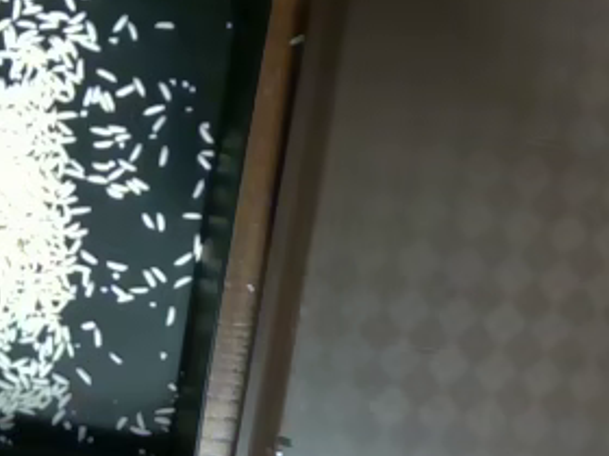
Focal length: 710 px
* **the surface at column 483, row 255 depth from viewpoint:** 25.0 centimeters
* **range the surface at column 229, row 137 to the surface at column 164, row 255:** 4.5 centimeters
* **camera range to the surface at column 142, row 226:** 23.7 centimeters
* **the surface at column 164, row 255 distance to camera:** 23.8 centimeters
